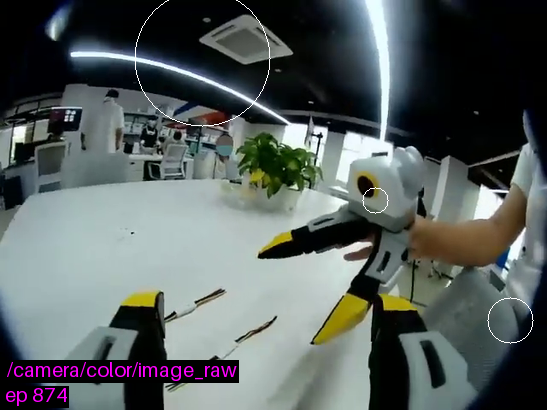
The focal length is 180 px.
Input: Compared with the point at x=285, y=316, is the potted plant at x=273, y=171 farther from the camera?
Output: yes
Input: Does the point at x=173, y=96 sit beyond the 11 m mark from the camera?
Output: no
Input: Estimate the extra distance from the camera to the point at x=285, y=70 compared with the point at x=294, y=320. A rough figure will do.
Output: I'd say 2.6 m.
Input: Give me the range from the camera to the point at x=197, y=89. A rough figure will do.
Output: 4.1 m from the camera.
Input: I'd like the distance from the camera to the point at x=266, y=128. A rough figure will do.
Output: I'd say 6.0 m.
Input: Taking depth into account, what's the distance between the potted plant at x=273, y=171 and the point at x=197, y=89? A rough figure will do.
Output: Looks like 5.3 m.
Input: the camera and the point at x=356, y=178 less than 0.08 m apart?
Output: no
